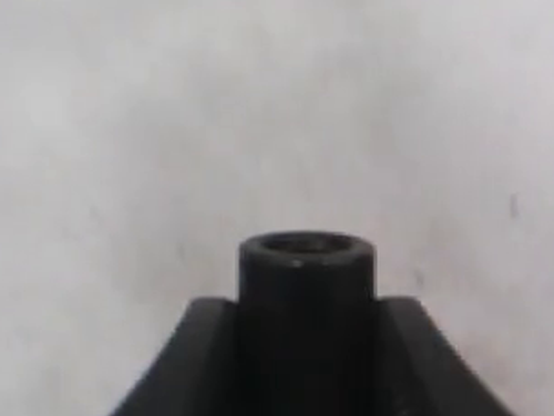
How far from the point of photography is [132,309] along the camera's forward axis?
275mm

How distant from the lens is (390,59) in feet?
0.912

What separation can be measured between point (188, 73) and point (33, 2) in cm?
6.3

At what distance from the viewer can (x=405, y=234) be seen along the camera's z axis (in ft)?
0.869

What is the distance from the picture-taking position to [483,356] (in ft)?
0.831

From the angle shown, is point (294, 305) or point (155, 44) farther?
point (155, 44)

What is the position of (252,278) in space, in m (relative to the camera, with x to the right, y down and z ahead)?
(-0.003, 0.008, 0.111)

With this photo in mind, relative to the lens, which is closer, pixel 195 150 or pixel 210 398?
pixel 210 398

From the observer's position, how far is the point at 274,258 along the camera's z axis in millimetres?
109

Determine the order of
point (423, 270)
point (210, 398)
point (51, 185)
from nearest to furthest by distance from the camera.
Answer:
1. point (210, 398)
2. point (423, 270)
3. point (51, 185)

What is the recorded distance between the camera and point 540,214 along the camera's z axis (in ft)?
0.850

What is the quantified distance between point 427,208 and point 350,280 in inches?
6.33

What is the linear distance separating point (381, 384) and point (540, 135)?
17.4 centimetres

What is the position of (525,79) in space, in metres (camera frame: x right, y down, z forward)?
(0.076, -0.039, 0.269)

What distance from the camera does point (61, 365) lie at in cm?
27.5

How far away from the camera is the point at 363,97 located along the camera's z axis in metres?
0.277

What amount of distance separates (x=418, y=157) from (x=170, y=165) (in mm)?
78

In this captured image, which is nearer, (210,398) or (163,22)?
(210,398)

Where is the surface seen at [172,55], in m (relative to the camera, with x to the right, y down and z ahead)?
(-0.035, -0.050, 0.292)

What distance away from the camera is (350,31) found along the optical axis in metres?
0.282

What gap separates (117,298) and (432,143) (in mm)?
106

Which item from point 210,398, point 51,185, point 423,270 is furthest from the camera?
point 51,185

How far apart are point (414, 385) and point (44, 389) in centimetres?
20.1
